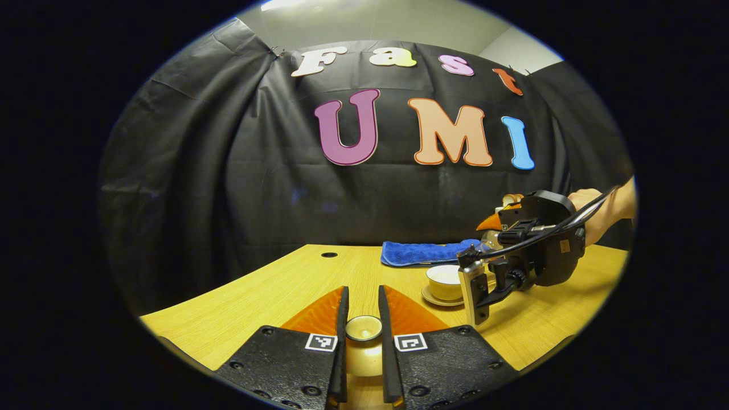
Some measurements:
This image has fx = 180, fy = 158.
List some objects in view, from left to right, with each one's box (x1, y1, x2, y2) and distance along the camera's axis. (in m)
1. purple letter: [314, 89, 380, 165]; 0.606 m
2. blue towel: [381, 239, 480, 266]; 0.466 m
3. orange letter: [408, 98, 493, 166]; 0.564 m
4. white cup: [426, 265, 462, 301]; 0.235 m

